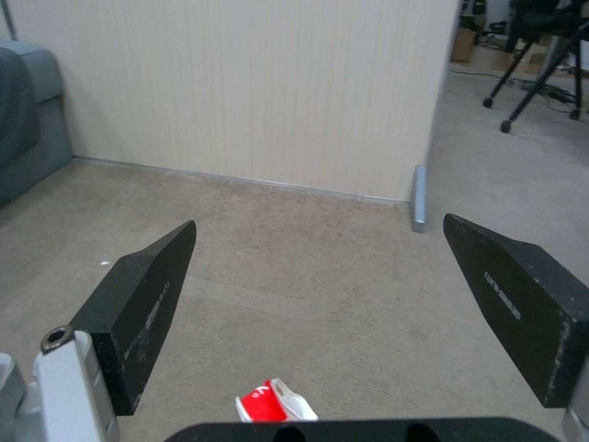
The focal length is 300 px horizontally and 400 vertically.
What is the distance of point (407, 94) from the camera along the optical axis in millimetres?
910

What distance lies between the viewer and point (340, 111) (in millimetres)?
951

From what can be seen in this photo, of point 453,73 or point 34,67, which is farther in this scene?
point 453,73

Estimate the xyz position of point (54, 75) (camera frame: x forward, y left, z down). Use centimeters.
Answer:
(96.6, 78.1, -35.2)

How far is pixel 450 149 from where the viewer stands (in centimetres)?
143.1

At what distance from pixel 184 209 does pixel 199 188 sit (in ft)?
0.345

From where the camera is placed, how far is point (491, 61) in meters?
3.194

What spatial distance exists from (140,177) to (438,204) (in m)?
1.051

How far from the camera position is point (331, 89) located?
92.8 cm

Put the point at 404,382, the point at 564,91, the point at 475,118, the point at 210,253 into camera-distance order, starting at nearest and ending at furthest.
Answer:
the point at 404,382, the point at 210,253, the point at 475,118, the point at 564,91

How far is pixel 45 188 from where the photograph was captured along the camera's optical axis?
0.957 metres

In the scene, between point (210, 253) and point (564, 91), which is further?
point (564, 91)

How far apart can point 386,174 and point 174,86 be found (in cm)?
73.5

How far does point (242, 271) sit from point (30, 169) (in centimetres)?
75.2

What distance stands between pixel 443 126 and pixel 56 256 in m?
1.772

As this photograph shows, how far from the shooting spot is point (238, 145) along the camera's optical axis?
40.73 inches

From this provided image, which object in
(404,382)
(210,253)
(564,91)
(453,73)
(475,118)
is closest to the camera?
(404,382)

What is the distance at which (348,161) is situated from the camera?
1017mm

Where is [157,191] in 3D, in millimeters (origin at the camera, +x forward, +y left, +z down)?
(997, 456, -72)

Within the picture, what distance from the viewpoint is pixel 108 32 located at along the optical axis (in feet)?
3.023

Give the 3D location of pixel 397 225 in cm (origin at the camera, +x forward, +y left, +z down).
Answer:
(95.0, -32.4, 1.3)

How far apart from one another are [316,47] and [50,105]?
880 mm

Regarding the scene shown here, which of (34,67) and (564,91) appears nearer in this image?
(34,67)
